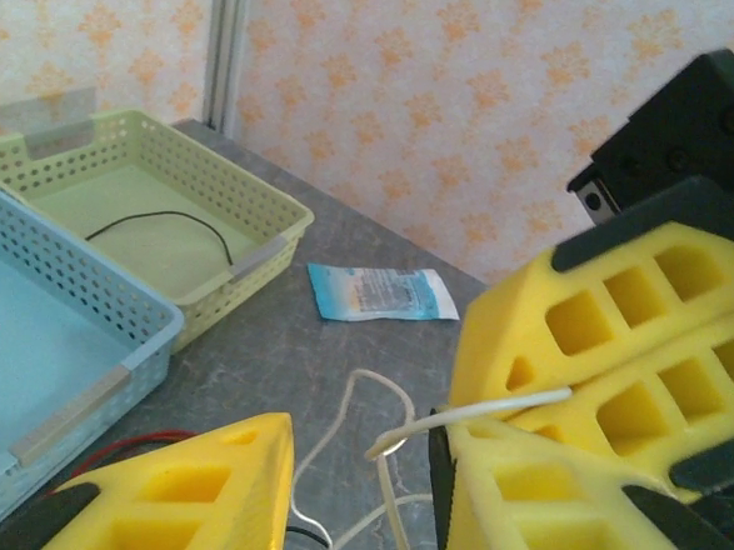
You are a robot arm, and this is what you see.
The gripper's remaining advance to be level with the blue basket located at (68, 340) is 11 in.
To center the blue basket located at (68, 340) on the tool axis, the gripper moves 10 in left and 7 in down.
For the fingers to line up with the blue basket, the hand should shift 10 in left.
